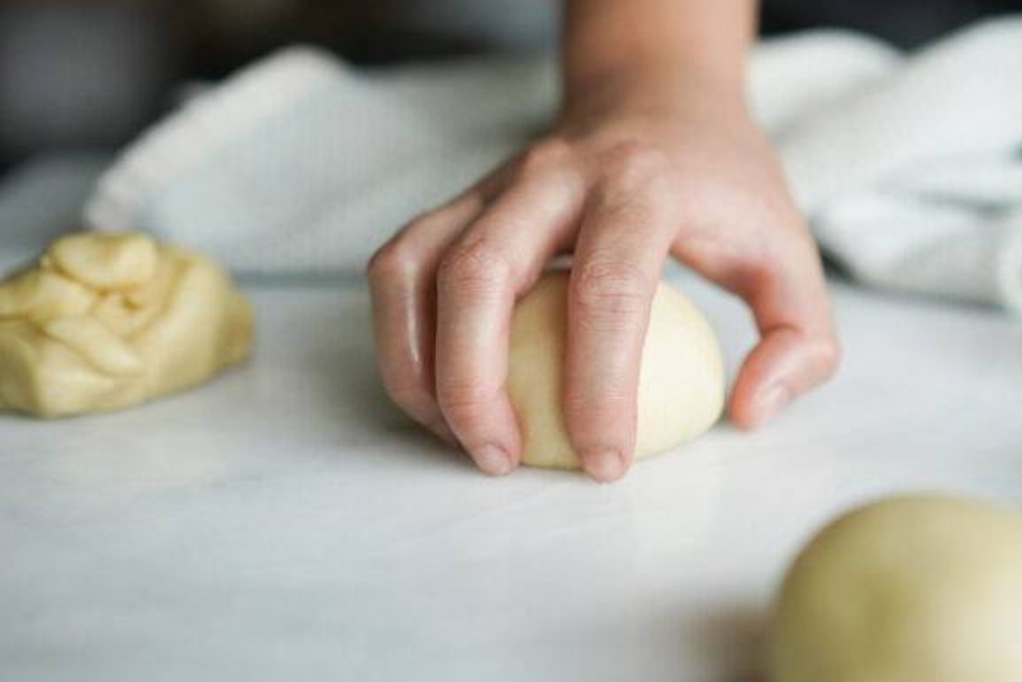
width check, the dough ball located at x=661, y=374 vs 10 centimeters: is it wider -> No
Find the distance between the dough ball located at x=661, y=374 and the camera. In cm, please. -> Approximately 45.0 centimeters
